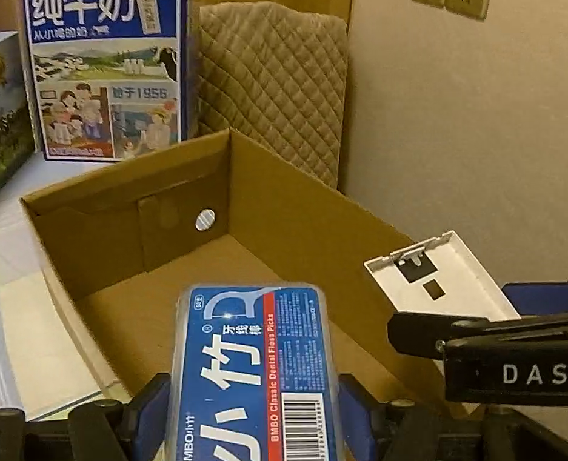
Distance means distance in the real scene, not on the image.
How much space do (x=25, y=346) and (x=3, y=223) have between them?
0.211 m

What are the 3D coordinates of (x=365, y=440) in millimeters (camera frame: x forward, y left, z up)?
(107, -22, -54)

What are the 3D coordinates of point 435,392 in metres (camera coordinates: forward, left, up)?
(0.326, -0.121, -0.125)

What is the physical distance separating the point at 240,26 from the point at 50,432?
0.720 m

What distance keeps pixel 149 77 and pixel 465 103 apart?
0.547 meters

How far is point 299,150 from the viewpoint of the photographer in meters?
0.881

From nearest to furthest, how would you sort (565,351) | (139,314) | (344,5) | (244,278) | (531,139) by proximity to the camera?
(565,351)
(139,314)
(244,278)
(531,139)
(344,5)

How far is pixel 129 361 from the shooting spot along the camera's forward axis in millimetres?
355

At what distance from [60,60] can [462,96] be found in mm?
661

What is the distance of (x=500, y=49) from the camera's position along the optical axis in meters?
0.665

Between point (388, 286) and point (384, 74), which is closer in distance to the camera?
point (388, 286)

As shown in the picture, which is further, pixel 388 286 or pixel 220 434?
pixel 388 286

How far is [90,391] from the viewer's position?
1.080 feet

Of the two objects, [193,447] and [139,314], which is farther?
[139,314]

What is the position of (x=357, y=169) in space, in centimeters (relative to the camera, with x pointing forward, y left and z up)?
(102.9, -17.0, 14.2)

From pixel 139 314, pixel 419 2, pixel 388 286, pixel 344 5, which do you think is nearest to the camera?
pixel 388 286

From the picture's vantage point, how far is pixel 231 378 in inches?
5.42

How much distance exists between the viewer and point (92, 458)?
0.070 meters

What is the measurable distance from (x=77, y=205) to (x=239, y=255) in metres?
0.184

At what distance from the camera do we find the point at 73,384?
0.331 metres

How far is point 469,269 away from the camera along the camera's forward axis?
25.1 centimetres

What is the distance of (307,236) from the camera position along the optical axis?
404mm

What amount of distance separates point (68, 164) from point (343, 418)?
1.981 feet
